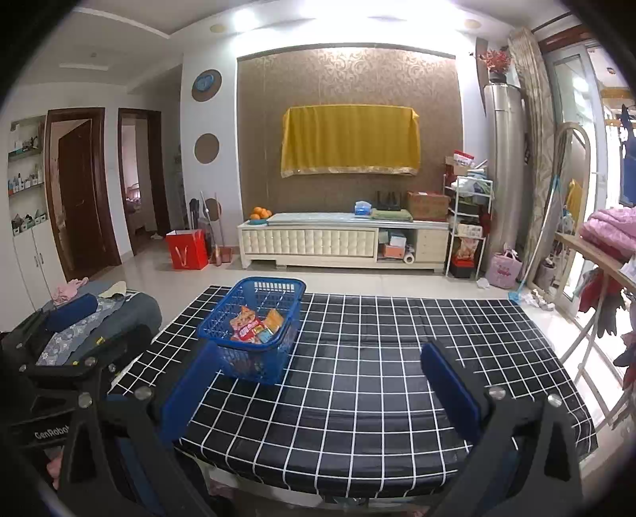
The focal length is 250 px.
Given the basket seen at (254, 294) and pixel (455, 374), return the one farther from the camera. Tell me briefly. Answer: the basket seen at (254, 294)
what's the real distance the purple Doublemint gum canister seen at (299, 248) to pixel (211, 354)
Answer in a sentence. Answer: I can't find the purple Doublemint gum canister in this picture.
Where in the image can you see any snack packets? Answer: (256, 324)
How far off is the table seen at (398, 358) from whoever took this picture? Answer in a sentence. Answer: The table seen at (398, 358) sits about 50.9 centimetres away.
